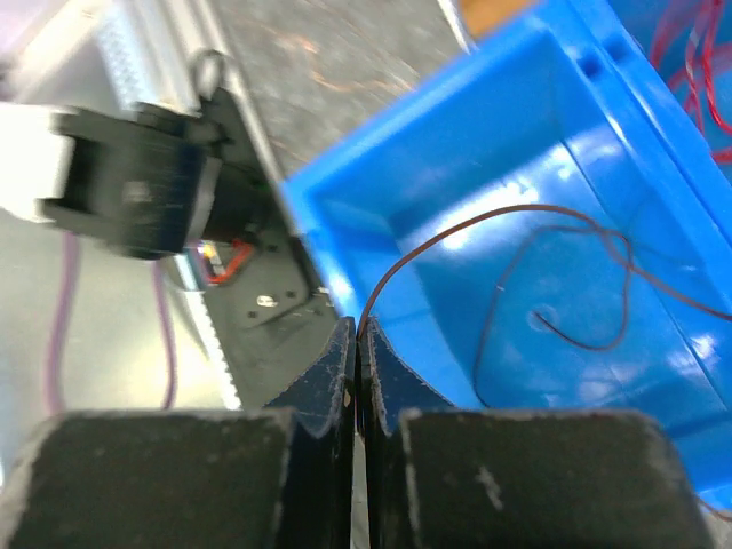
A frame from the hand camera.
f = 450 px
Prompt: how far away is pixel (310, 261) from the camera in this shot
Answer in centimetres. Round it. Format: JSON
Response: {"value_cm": 35}

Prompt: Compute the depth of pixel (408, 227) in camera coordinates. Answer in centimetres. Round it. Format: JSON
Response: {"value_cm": 32}

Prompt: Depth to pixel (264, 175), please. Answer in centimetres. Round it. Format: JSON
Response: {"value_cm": 36}

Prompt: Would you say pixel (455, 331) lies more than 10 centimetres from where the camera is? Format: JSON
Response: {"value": true}

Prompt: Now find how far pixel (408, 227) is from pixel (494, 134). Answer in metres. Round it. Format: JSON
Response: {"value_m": 0.10}

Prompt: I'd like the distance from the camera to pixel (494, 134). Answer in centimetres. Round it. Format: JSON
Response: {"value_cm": 24}

